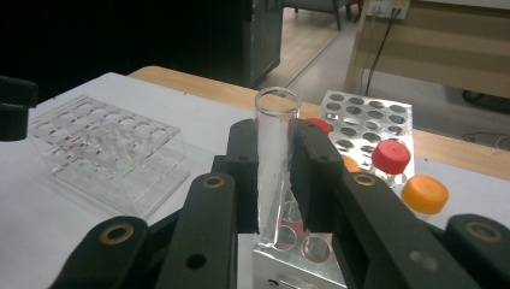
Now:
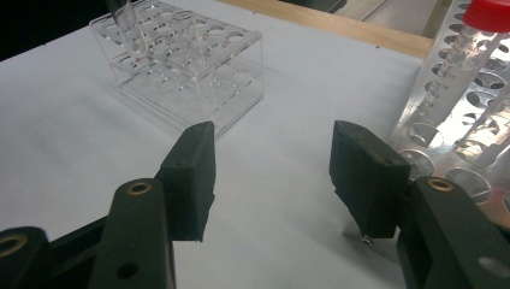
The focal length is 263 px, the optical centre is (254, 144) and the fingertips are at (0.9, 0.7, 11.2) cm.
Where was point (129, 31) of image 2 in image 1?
[62, 130]
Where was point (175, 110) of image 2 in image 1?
[106, 195]
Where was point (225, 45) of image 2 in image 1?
[148, 141]
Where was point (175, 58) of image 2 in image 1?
[103, 156]
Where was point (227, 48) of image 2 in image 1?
[150, 144]
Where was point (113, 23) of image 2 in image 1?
[47, 122]
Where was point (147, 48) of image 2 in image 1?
[78, 147]
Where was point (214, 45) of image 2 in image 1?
[139, 141]
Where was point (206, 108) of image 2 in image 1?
[135, 194]
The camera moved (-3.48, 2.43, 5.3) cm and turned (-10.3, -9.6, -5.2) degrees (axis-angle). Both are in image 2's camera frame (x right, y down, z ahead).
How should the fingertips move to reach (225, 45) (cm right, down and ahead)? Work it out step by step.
In image 1: (148, 141)
Lens distortion: small
Corrected for the turn = (148, 141) rotated by (10.3, 9.6, 5.2) degrees = (198, 87)
Parallax in y = 87 − 45 = 42 px
Pixels from centre = 87 − 144 = -57 px
Depth = (focal length × move down − pixels from centre × move ahead) / parallax = (263 × 2.43 − (-57) × 5.3) / 42 = (639.09 − (-302.1)) / 42 = 941.19 / 42 = 22.4 cm
Right of the camera = (x − centre x) × depth / focal length = (225 − 254) × 22.4 / 263 = -2.5 cm
Down from the camera = (y − centre y) × depth / focal length = (45 − 144) × 22.4 / 263 = -8.4 cm
Offset = (right, down, depth) − fingertips = (-2.5, -8.4, 22.4) − (0.9, 0.7, 11.2) = (-3.4, -9.1, 11.2) cm
Between the fingers? no
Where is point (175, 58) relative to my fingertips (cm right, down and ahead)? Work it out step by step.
In image 1: (103, 156)
Lens distortion: small
Corrected for the turn = (103, 156) rotated by (10.3, 9.6, 5.2) degrees = (157, 98)
Parallax in y = 98 − 58 = 40 px
Pixels from centre = 98 − 144 = -46 px
Depth = (focal length × move down − pixels from centre × move ahead) / parallax = (263 × 2.43 − (-46) × 5.3) / 40 = (639.09 − (-243.8)) / 40 = 882.89 / 40 = 22.1 cm
Right of the camera = (x − centre x) × depth / focal length = (175 − 254) × 22.1 / 263 = -6.6 cm
Down from the camera = (y − centre y) × depth / focal length = (58 − 144) × 22.1 / 263 = -7.2 cm
Offset = (right, down, depth) − fingertips = (-6.6, -7.2, 22.1) − (0.9, 0.7, 11.2) = (-7.5, -7.9, 10.9) cm
Between the fingers? no
